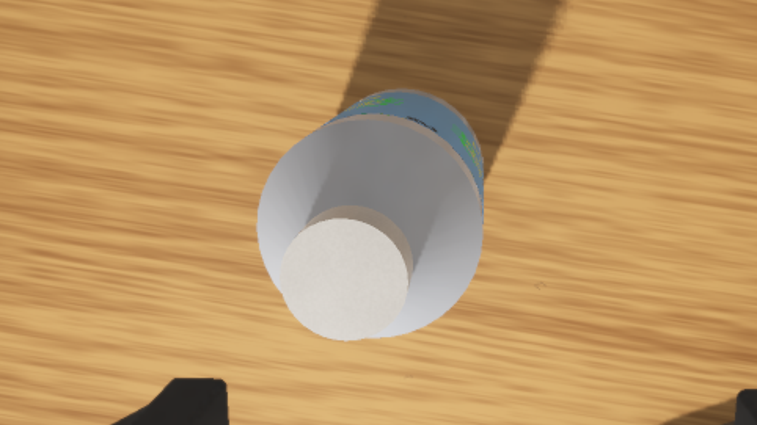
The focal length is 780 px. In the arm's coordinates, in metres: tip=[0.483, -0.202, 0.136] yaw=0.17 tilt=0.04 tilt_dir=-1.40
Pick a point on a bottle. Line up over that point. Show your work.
Bottle: pixel (376, 217)
Where the gripper would land: (481, 235)
Gap right in the image ≈ -0.025 m
Gap up in the image ≈ 0.013 m
Image right, in the arm's axes = (cos(yaw), sin(yaw)) = (cos(0.17), sin(0.17)) = (0.986, 0.169)
Image up, in the arm's axes = (-sin(yaw), cos(yaw)) = (-0.169, 0.986)
Move = gap right × image right + gap up × image up = -0.025 × (0.986, 0.169) + 0.013 × (-0.169, 0.986) = (-0.027, 0.009) m
Goal = tip + move = (0.483, -0.202) + (-0.027, 0.009) = (0.456, -0.193) m
Length of the move = √((-0.027)² + 0.009²) = 0.028 m
Lined up before the move (within 0.02 m)? 0.028 ≥ 0.02, so no
